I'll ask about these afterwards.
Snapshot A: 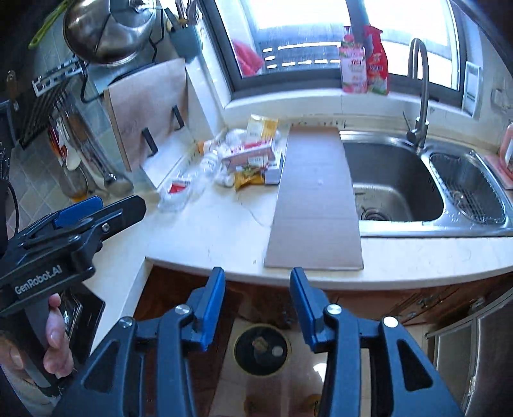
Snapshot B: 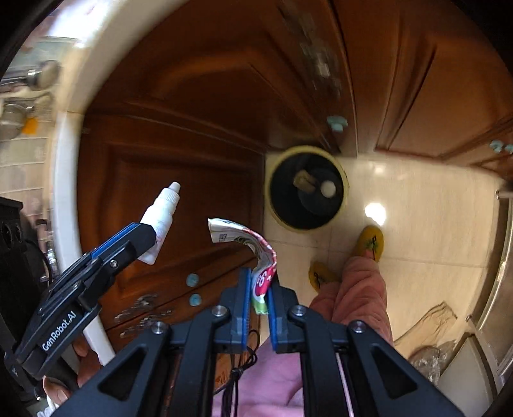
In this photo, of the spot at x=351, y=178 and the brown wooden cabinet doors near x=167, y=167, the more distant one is the spot at x=351, y=178.
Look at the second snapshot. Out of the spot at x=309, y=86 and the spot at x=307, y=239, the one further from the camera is the spot at x=307, y=239.
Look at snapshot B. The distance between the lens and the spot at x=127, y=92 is 18.1cm.
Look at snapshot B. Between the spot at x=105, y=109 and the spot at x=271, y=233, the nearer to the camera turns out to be the spot at x=105, y=109.
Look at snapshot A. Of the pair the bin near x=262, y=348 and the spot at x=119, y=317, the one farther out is the bin near x=262, y=348.
